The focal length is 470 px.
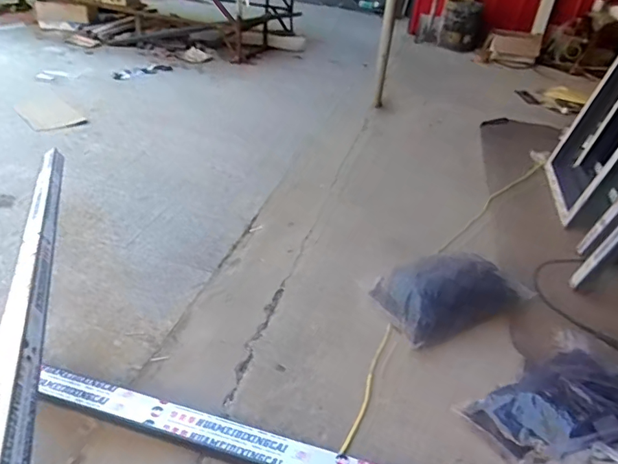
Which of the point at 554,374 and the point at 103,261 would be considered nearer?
the point at 554,374

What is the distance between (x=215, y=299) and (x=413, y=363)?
522mm

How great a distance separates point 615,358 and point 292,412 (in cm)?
81.9

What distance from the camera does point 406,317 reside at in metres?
1.09

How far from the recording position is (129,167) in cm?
184.8

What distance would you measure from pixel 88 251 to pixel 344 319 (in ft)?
2.58

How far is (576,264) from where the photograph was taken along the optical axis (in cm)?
148.9

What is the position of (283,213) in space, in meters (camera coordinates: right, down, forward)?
(-0.086, -0.062, 1.567)

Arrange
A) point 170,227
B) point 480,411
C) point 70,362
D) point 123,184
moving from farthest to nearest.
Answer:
point 123,184, point 170,227, point 70,362, point 480,411

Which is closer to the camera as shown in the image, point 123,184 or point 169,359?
point 169,359

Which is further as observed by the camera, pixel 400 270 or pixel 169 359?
pixel 400 270

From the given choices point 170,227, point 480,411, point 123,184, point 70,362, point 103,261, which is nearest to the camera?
point 480,411

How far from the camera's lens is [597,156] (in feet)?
6.66

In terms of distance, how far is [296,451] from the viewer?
809mm

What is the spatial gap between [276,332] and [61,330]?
0.52 meters

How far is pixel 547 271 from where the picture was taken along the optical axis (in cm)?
139.4

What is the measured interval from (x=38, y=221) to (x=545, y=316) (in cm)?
122.5

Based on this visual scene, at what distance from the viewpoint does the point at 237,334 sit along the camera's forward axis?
1.10 metres

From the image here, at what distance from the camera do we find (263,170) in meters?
2.05

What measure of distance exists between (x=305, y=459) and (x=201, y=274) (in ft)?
2.26

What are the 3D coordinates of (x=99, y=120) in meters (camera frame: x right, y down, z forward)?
(-0.993, -0.527, 2.206)

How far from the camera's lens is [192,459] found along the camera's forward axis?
82.6 cm

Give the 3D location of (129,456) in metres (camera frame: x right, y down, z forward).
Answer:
(-0.326, 0.407, 0.844)
